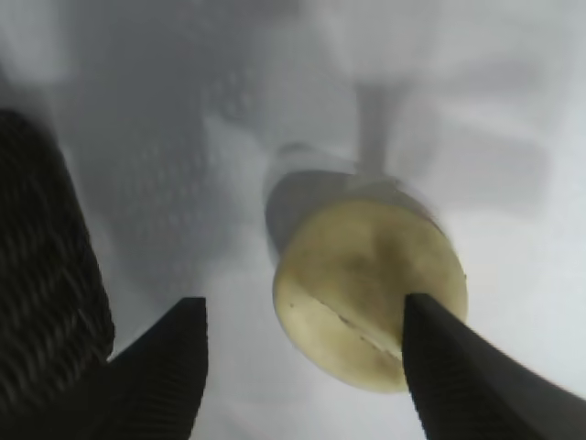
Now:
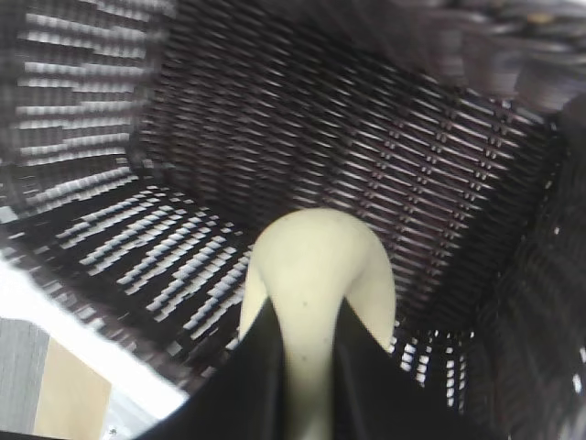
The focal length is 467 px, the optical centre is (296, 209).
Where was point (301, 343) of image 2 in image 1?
moved
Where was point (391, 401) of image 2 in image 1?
on the gripper
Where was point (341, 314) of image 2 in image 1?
on the gripper
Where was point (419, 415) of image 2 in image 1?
on the gripper
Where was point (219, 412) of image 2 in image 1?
on the gripper
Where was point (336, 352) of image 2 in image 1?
on the gripper
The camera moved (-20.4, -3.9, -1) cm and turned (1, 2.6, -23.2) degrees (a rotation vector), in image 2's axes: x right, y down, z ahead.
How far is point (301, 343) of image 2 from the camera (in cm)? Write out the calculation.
Match in image 1: it moved, so can't triangulate
Estimated depth ≈ 8.8 cm
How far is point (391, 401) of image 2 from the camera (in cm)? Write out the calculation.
Match in image 1: it moves with the camera, so can't triangulate
Estimated depth ≈ 7.2 cm
